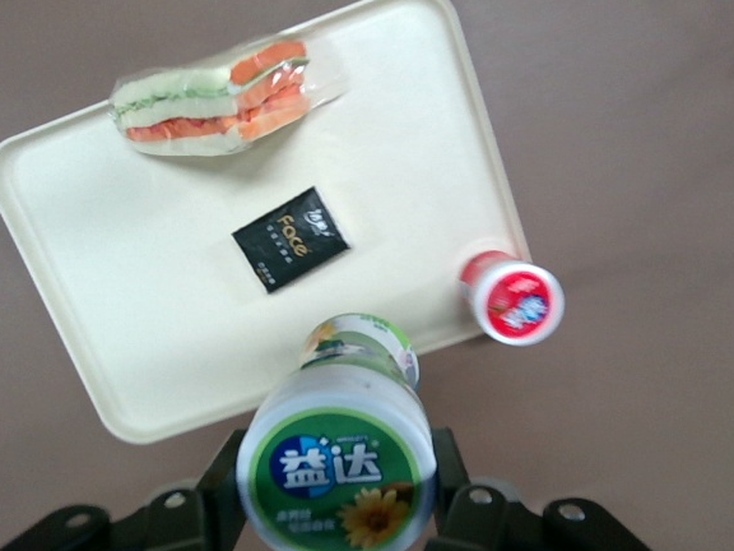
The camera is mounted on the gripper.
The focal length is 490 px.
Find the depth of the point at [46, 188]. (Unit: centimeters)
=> 39.7
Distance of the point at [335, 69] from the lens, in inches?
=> 14.7
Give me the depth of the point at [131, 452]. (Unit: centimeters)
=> 43.8
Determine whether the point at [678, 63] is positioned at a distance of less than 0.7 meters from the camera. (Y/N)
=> Y
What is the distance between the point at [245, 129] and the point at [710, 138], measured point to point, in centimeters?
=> 35.0
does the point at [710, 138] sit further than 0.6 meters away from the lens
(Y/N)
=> N
